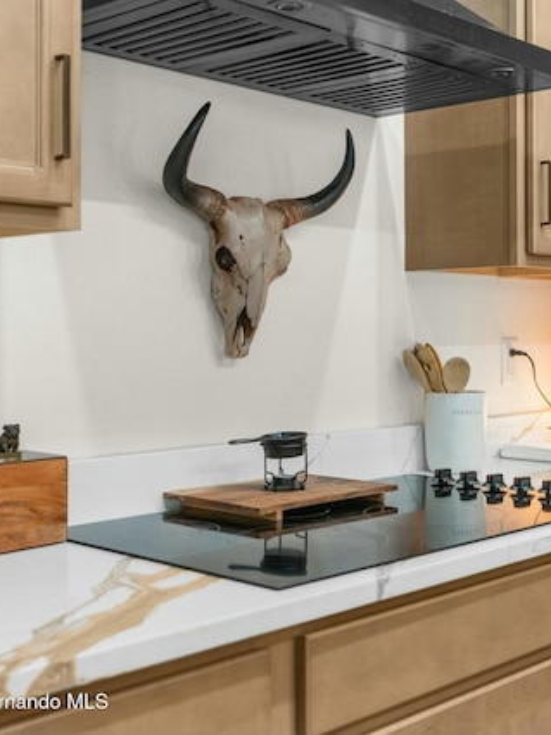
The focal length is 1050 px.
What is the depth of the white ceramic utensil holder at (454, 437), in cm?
242.4
